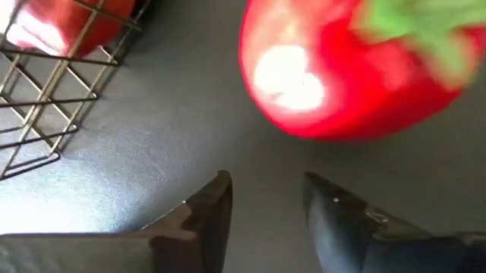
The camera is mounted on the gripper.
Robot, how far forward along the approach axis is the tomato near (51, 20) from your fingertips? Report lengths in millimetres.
10 millimeters or so.
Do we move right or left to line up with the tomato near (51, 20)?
Left.
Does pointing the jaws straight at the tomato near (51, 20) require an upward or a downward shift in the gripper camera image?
Go up.
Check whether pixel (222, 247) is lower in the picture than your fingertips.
Yes.
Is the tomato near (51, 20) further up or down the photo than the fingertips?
The tomato near (51, 20) is further up in the photo.
